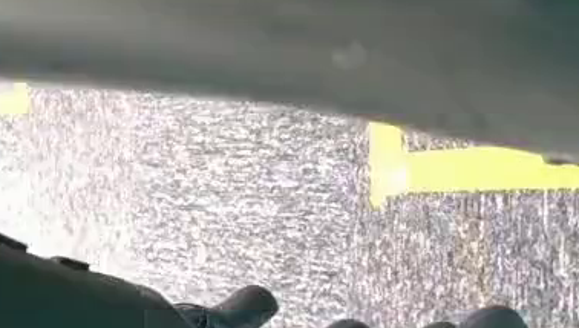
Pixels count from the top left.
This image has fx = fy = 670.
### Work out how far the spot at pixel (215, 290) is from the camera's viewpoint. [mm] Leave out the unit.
1170

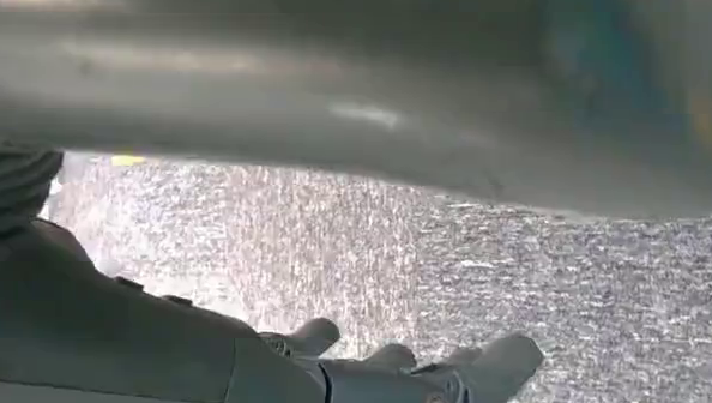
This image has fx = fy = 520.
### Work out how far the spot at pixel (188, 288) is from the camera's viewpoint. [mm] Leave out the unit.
1375

